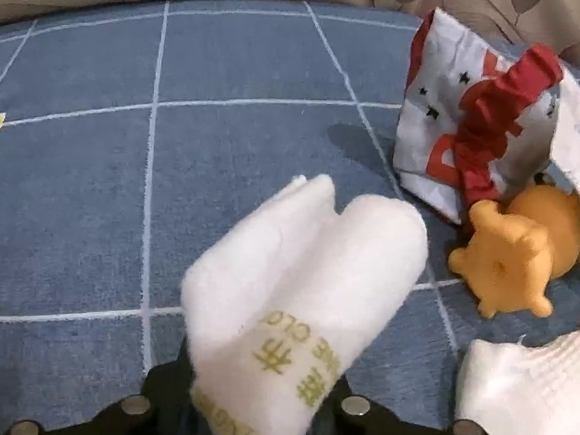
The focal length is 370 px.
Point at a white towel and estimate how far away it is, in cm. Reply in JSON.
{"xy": [299, 287], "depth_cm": 8.7}
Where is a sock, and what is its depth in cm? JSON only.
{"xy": [542, 402], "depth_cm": 9.4}
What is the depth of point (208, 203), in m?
0.168
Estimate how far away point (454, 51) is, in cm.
13.0
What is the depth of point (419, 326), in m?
0.141
